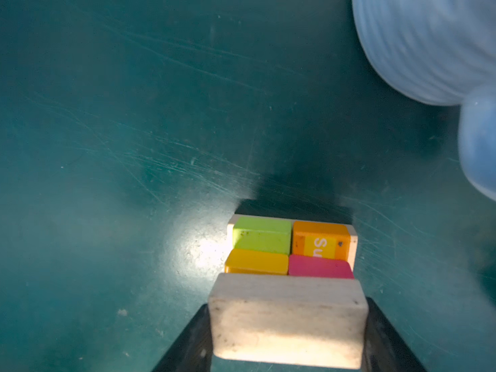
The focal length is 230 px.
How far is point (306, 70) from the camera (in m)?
0.12
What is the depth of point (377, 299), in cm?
15.1
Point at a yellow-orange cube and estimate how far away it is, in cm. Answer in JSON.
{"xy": [256, 261], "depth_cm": 10.8}
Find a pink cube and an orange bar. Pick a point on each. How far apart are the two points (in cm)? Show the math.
Pink cube: pixel (319, 267), depth ≈ 10.7 cm
Orange bar: pixel (321, 240), depth ≈ 11.2 cm
Gap across the image ≈ 1.1 cm
Depth gap = 11.2 − 10.7 = 0.5 cm
Straight-line distance = √(gap across the image² + depth gap²) = √(1.1² + 0.5²) = 1.2 cm
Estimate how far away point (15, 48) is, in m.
0.13
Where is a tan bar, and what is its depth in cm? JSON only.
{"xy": [286, 327], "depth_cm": 8.5}
